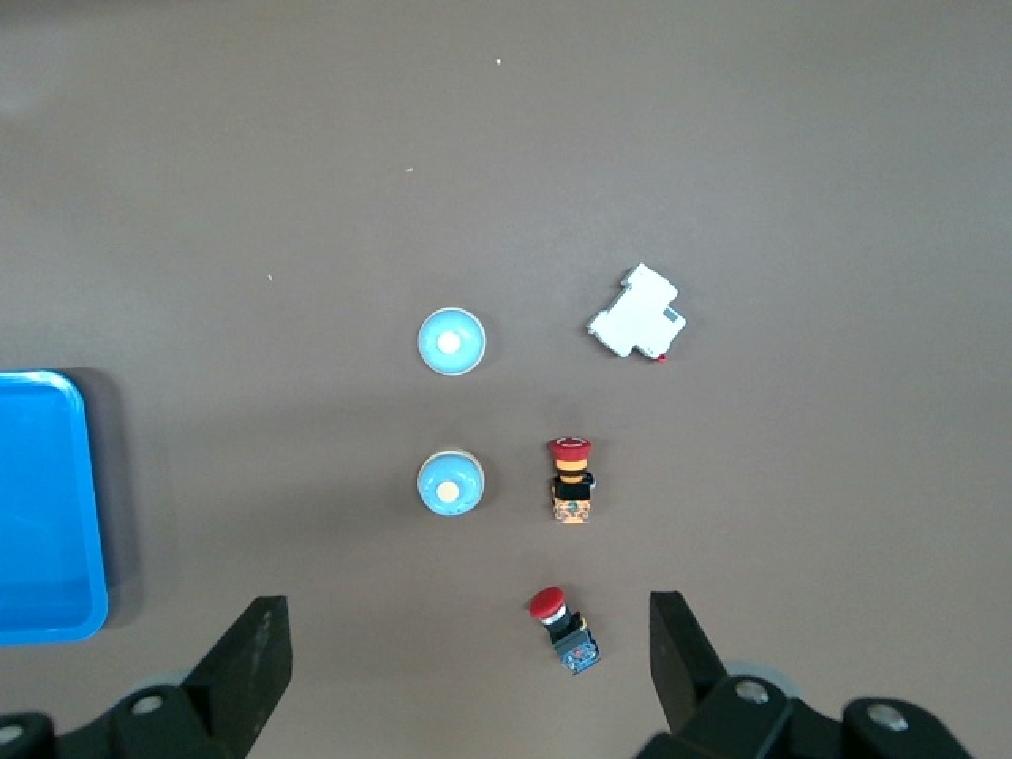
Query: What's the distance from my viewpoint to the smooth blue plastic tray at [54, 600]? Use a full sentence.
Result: The z-distance from the camera to the smooth blue plastic tray at [54, 600] is 61.0cm.
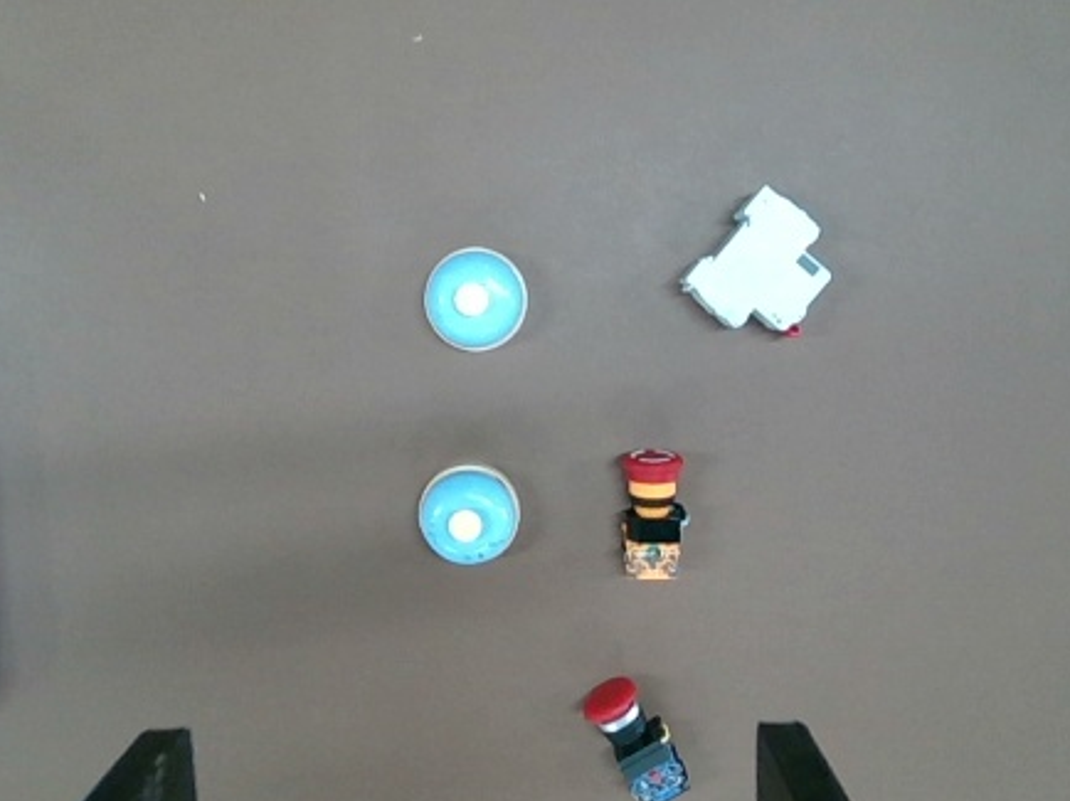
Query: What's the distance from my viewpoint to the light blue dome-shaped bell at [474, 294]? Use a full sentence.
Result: The z-distance from the camera to the light blue dome-shaped bell at [474, 294] is 56.5cm.
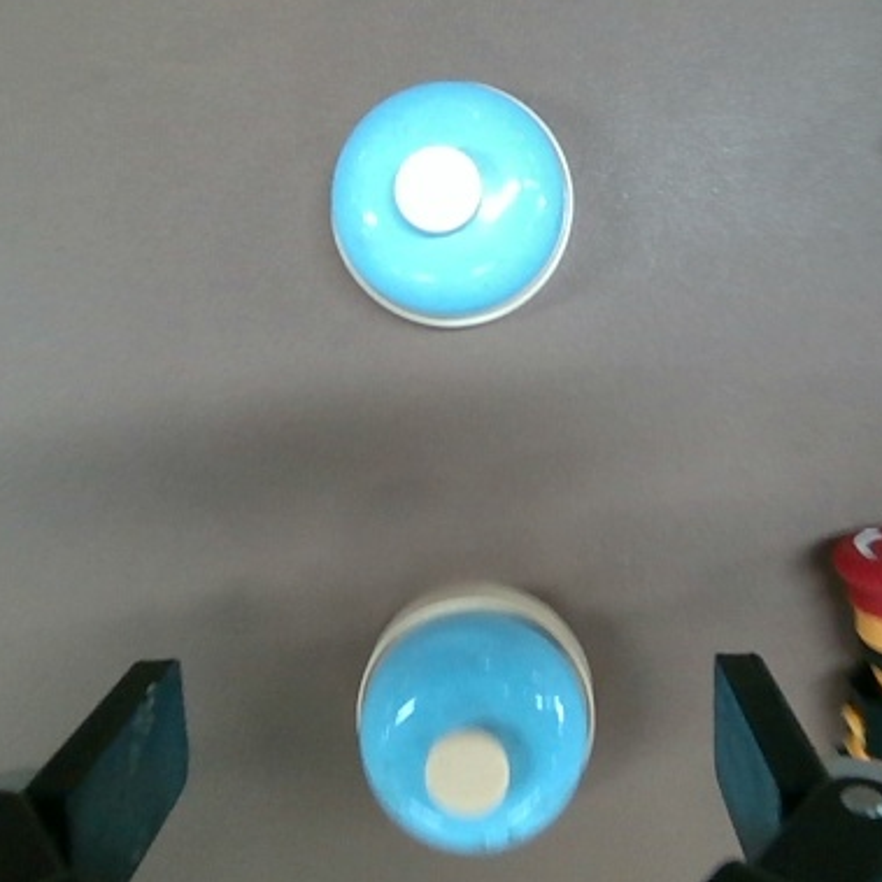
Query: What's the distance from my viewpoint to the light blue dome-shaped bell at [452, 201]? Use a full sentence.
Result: The z-distance from the camera to the light blue dome-shaped bell at [452, 201] is 20.5cm.
